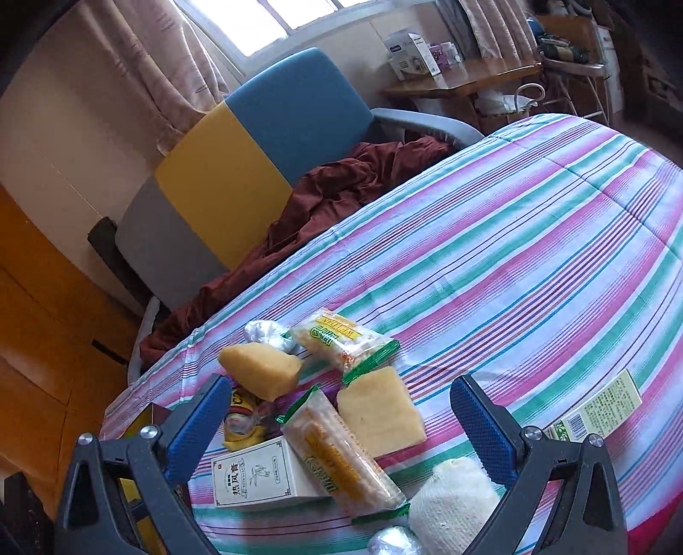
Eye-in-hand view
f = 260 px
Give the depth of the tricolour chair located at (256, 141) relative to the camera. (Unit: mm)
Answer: 713
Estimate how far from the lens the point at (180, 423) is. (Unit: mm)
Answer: 69
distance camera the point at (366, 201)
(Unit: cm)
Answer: 51.2
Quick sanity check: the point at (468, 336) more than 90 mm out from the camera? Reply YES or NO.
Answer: YES
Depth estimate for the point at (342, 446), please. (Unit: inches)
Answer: 5.9
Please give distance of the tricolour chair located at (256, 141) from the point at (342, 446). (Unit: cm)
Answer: 86.8
